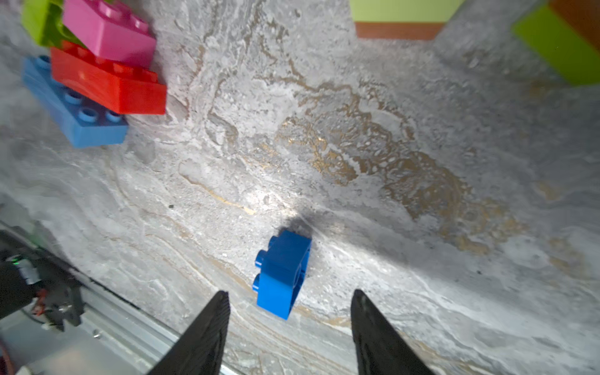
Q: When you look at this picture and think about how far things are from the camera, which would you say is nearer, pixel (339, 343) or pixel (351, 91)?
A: Pixel (351, 91).
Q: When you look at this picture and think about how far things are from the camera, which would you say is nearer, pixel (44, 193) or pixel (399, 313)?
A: Pixel (399, 313).
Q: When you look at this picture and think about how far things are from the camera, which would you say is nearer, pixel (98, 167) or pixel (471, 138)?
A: Pixel (471, 138).
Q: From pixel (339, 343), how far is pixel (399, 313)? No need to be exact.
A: About 5 cm.
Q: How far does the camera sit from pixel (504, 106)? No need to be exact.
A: About 8 cm.
